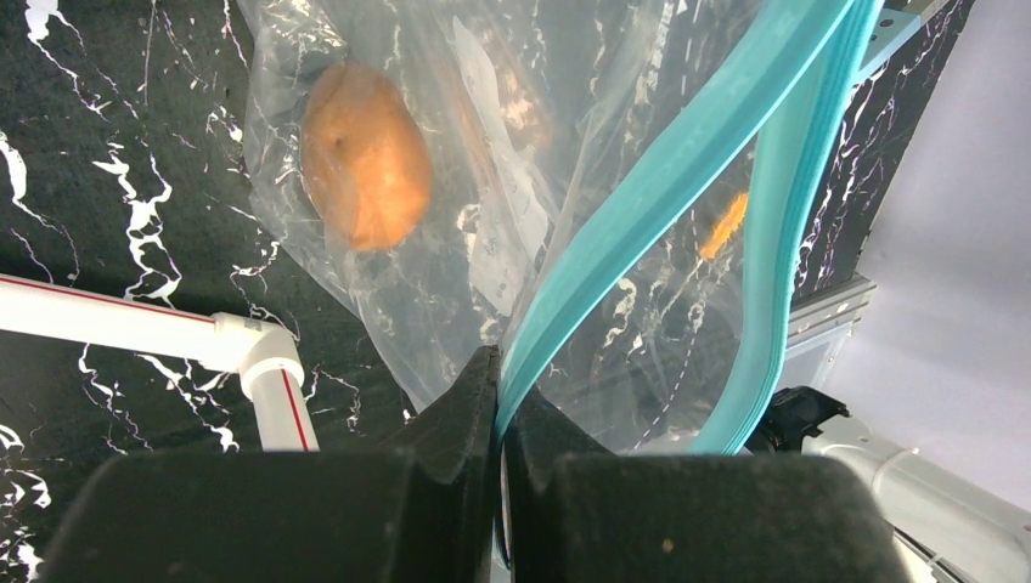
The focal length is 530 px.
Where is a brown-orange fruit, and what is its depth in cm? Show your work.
Pixel: (366, 169)
Edge pixels: (320, 75), (402, 238)
Size in pixels = sqrt((402 - 320)**2 + (238 - 75)**2) = 182 px
Actual size ~ 9.2 cm
Distance from the camera = focal length * actual size / size in pixels = 530 * 9.2 / 182 = 26.8 cm
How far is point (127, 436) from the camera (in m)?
0.329
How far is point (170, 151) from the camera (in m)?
0.259
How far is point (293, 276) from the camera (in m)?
0.325
